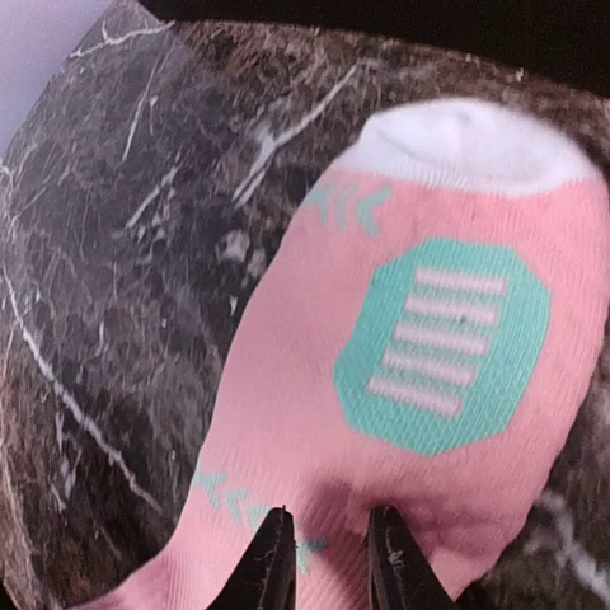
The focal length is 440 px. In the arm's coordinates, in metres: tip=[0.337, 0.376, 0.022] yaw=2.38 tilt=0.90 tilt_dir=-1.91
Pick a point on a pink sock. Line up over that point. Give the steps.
Pink sock: pixel (445, 343)
Spot straight below the gripper: (338, 525)
Error right in the picture ≈ 0.029 m
Error up in the picture ≈ 0.042 m
Picture right, in the arm's axes = (cos(yaw), sin(yaw)) = (cos(2.38), sin(2.38)) = (-0.724, 0.690)
Picture up, in the arm's axes = (-sin(yaw), cos(yaw)) = (-0.690, -0.724)
Move = error right · picture right + error up · picture up = 0.029 · (-0.724, 0.690) + 0.042 · (-0.690, -0.724) = (-0.050, -0.010) m
New position = tip + move = (0.337, 0.376) + (-0.050, -0.010) = (0.287, 0.366) m
Length of the move = √((-0.050)² + (-0.010)²) = 0.051 m
Lined up to begin with (within 0.02 m)? 0.051 ≥ 0.02, so no
